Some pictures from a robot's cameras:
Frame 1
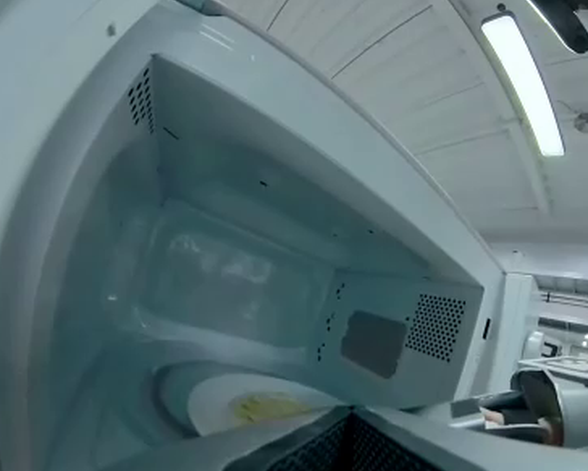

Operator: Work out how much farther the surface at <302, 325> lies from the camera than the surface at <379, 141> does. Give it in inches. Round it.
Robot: 10
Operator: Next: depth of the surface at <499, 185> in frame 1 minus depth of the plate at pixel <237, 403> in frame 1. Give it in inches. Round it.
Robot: 78
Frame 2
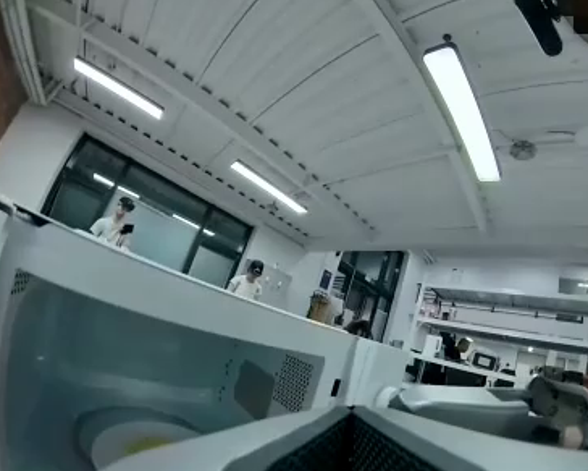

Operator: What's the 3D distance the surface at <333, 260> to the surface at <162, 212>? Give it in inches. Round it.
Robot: 114
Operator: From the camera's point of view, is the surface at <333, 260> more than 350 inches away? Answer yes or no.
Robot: no
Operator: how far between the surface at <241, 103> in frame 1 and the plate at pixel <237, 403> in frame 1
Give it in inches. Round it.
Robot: 7
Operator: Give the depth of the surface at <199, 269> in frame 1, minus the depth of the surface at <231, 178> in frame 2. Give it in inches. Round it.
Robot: -136
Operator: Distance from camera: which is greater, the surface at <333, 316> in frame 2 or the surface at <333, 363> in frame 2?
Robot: surface at <333, 316> in frame 2
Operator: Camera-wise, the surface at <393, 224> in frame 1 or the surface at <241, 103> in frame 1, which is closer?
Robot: surface at <241, 103> in frame 1
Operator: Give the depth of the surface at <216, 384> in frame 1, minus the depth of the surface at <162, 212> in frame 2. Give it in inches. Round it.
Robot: -139
